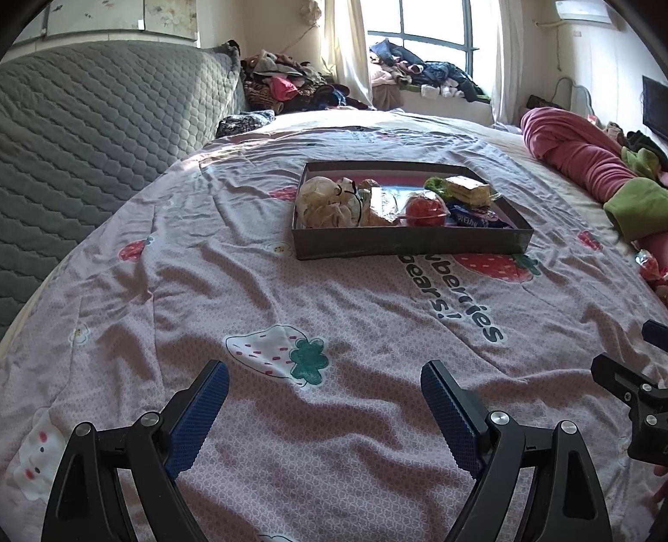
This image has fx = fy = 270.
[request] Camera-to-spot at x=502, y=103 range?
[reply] Around 201.3 cm.
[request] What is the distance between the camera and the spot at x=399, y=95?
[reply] Around 224.8 cm.
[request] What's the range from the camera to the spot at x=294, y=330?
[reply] Around 20.4 cm.
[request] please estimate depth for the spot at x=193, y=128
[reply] Around 85.8 cm.
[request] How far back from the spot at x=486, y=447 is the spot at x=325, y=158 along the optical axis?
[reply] Around 47.9 cm.
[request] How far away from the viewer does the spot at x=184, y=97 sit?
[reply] Around 77.5 cm.
